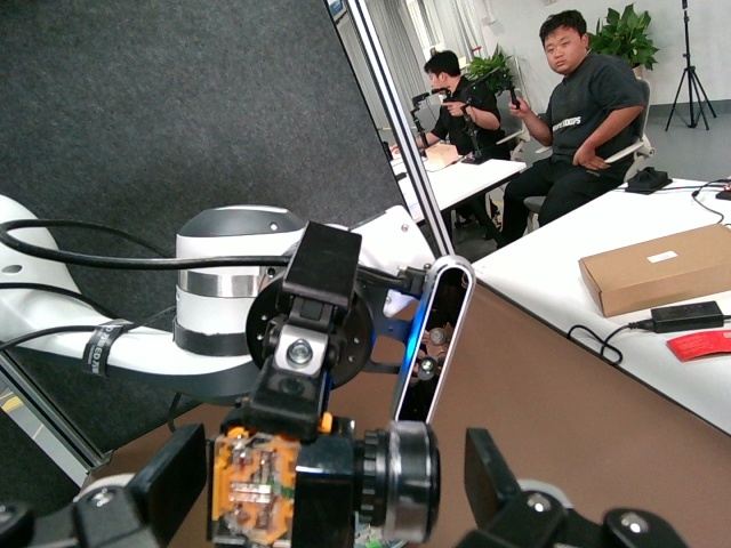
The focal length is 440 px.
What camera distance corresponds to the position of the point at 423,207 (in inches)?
49.56

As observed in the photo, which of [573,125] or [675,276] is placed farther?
[573,125]

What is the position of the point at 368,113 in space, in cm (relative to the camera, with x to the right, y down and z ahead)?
(0.0, -45.1, 122.4)

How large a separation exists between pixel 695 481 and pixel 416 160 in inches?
35.54

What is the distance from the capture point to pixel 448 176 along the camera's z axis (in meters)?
2.36

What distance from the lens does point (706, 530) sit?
54.0 cm

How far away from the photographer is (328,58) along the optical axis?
115.3 cm

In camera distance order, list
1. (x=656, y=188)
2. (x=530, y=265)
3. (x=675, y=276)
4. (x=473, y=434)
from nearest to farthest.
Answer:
(x=473, y=434)
(x=675, y=276)
(x=530, y=265)
(x=656, y=188)

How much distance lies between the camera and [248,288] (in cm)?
30.8

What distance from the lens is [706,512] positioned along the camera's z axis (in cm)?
55.6

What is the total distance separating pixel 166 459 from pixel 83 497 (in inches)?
0.84

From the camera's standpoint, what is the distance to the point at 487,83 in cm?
277.1

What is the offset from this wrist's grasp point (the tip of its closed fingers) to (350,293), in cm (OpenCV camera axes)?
(0.2, -5.1, 4.5)

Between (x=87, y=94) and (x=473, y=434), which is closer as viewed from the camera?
(x=473, y=434)

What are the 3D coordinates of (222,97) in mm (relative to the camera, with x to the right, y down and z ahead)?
(-371, -453, 1115)

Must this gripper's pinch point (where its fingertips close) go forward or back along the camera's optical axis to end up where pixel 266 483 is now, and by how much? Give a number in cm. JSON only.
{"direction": "back", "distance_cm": 1.8}

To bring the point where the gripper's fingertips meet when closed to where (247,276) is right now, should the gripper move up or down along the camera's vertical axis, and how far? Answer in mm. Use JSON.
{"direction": "up", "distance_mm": 59}

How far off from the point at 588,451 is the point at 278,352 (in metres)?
0.68

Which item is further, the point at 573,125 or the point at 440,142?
the point at 440,142

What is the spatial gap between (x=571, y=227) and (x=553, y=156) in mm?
1171

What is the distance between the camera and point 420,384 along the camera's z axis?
271 mm

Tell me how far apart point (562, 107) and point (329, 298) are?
7.919ft

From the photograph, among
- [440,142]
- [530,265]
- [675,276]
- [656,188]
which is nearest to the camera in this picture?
[675,276]

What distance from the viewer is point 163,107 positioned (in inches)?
42.84

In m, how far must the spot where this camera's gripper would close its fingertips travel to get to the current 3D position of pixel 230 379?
0.19

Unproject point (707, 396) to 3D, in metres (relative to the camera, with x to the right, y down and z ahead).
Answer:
(0.535, 0.190, 0.691)

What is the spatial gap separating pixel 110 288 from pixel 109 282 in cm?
1.6
